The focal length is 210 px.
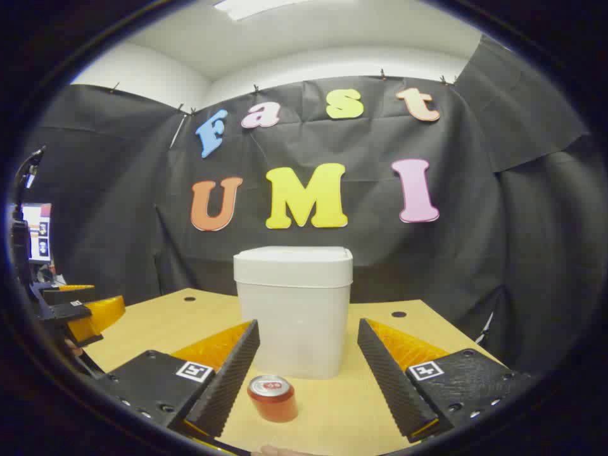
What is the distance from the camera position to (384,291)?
0.737 meters

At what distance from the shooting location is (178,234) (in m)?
0.949

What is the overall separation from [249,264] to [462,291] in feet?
2.836

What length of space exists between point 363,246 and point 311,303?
1.678 feet

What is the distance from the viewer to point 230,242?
2.936 feet

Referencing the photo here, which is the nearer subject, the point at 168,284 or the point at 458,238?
the point at 458,238

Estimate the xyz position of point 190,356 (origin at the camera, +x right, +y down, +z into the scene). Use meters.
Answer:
(-0.064, 0.079, 0.076)

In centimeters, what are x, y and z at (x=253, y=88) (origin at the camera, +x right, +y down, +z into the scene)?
(-36.3, -110.6, 105.2)

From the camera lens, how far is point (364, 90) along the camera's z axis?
805mm

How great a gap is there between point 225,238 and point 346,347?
0.730 meters

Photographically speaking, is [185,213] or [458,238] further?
[185,213]

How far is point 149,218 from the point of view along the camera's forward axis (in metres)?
0.936

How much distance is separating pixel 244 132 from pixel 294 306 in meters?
1.045

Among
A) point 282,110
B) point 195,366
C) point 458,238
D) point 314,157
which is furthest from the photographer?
point 282,110

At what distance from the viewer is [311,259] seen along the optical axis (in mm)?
296

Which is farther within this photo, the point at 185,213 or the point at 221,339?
the point at 185,213

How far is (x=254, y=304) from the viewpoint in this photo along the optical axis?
31.4cm

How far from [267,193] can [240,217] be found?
178mm

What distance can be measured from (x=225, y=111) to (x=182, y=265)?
1.092 metres

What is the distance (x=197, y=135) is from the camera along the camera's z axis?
1.035m

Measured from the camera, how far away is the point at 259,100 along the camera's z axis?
983 mm

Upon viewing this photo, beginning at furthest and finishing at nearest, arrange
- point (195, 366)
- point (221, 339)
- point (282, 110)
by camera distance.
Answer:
1. point (282, 110)
2. point (221, 339)
3. point (195, 366)

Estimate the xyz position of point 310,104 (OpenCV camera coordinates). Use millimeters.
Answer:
(26, -750, 889)
